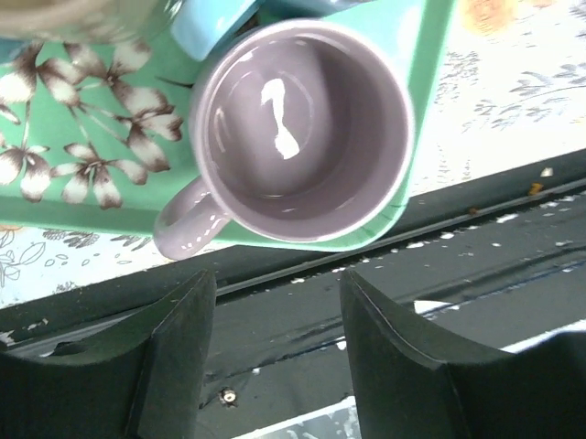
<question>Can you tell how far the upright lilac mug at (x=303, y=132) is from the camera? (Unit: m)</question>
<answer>0.233 m</answer>
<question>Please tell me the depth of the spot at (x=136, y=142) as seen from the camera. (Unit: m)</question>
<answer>0.227 m</answer>
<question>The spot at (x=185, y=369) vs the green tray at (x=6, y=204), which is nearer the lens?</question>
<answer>the spot at (x=185, y=369)</answer>
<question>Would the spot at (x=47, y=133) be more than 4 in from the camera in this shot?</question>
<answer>yep</answer>
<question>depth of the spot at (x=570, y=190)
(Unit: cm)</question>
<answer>30.3 cm</answer>
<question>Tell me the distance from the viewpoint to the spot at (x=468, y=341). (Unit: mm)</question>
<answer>81 mm</answer>
